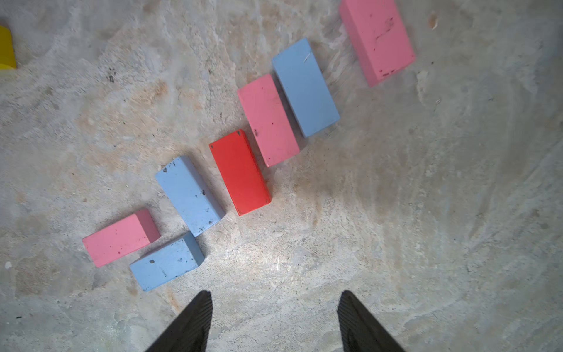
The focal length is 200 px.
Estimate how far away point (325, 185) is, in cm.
17.1
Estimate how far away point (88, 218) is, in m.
0.193
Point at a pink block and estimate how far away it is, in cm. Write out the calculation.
Location: (259, 97)
Edge pixels: (251, 127), (285, 113)
Apparent size = √((285 − 251)² + (127 − 113)²) = 37 px
Actual size ≈ 2.8 cm
Depth = focal length × actual size ÷ apparent size = 200 × 2.8 ÷ 37 = 15.1 cm
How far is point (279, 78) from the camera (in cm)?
14.8
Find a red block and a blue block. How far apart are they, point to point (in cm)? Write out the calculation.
Red block: pixel (231, 152), depth ≈ 16.0 cm
Blue block: pixel (298, 71), depth ≈ 14.6 cm
Difference in the image plane ≈ 7.5 cm
Depth difference = 16.0 − 14.6 = 1.4 cm
Straight-line distance = √(difference in the image plane² + depth difference²) = √(7.5² + 1.4²) = 7.6 cm
